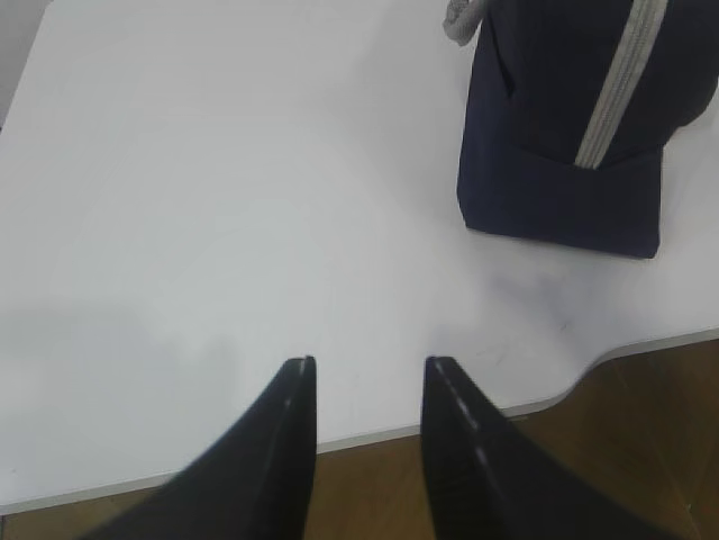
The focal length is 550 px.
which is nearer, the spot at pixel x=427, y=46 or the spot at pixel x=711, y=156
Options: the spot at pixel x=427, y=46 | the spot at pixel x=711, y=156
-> the spot at pixel x=711, y=156
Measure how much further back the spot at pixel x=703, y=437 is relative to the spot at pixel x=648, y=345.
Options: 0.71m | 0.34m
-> 0.71m
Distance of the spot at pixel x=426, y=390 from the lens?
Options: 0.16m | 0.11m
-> 0.11m
